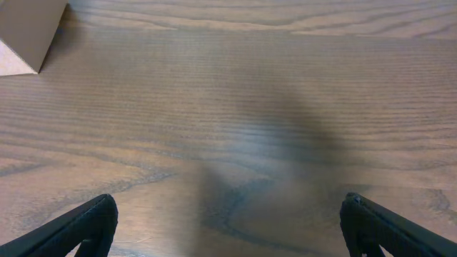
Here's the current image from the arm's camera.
Q1. which way to nudge the arm for the box @ [29, 16], left or right
A1. left

Q2. What's the approach distance from the fingertips to the box @ [29, 16]? I need it in cm. No need to be exact. Digits only.
A2. 19

